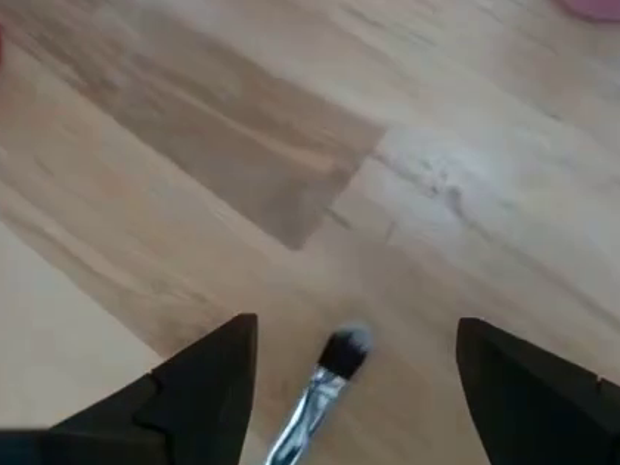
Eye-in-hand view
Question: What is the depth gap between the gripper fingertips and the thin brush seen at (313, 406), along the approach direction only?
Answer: 0.5 centimetres

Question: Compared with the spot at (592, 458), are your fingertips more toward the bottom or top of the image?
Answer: top

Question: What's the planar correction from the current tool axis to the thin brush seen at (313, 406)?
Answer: left 1.1 centimetres; down 2.4 centimetres

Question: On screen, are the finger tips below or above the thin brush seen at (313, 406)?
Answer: above

